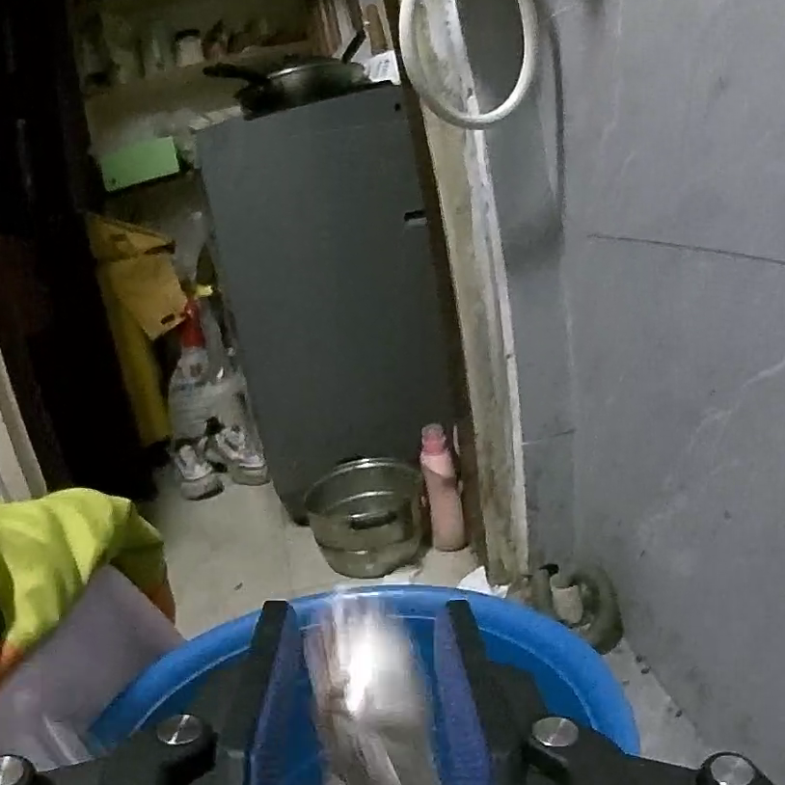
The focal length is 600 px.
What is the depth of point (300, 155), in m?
0.991
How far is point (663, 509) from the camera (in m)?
0.647
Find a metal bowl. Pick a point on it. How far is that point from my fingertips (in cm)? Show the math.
Where the fingertips would meet: at (361, 627), depth ≈ 12.9 cm
Metal bowl: at (365, 511), depth ≈ 108.5 cm
Forward = object depth - fingertip depth = 108.5 - 12.9 = 95.6 cm
Right of the fingertips ≈ 1.4 cm
Down from the fingertips ≈ 5.0 cm
Distance = sqrt(forward^2 + right^2 + down^2) = sqrt(95.6^2 + 1.4^2 + 5.0^2) = 95.7 cm
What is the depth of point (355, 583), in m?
1.070
